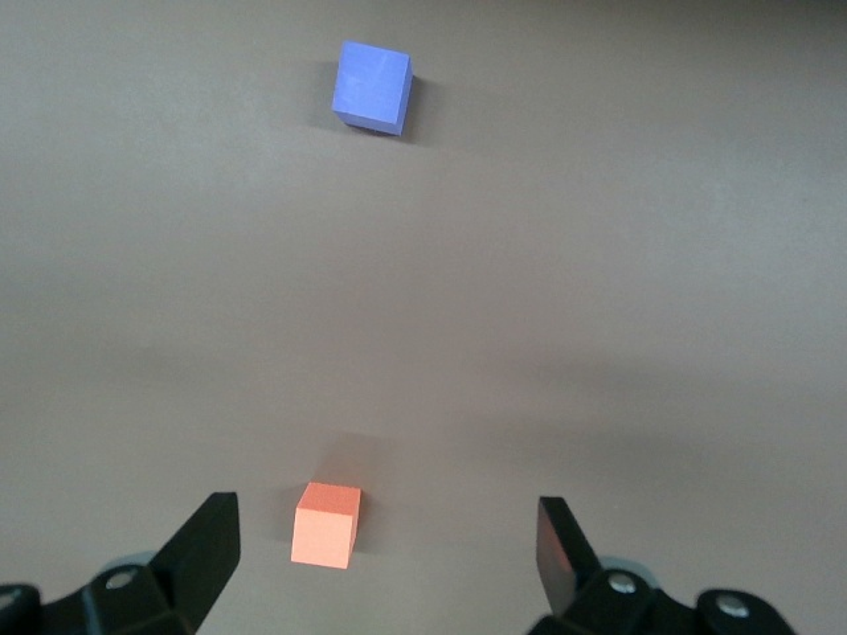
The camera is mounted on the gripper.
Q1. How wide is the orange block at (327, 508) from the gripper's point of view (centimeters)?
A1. approximately 6.3 centimeters

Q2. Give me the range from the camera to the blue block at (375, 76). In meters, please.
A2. approximately 0.450 meters

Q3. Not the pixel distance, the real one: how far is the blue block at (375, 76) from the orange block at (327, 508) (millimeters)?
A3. approximately 427 millimeters

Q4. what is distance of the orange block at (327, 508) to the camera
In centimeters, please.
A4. approximately 53.7 centimeters

